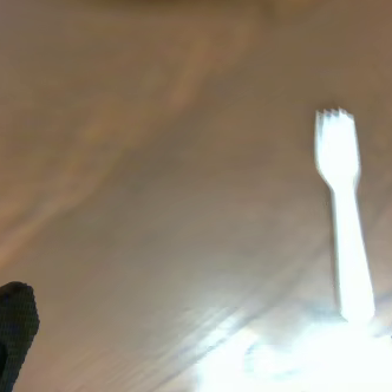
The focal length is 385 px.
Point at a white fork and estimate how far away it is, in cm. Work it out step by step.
Pixel: (346, 220)
Endpoints: (332, 109), (353, 322)
Apparent span = sqrt((353 - 332)**2 + (322 - 109)**2) = 214 px
Actual span ~ 16.7 cm
Distance from the camera = focal length * actual span / apparent span = 385 * 16.7 / 214 = 30.0 cm
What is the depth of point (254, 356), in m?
0.31
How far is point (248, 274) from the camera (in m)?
0.30
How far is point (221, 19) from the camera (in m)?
0.29
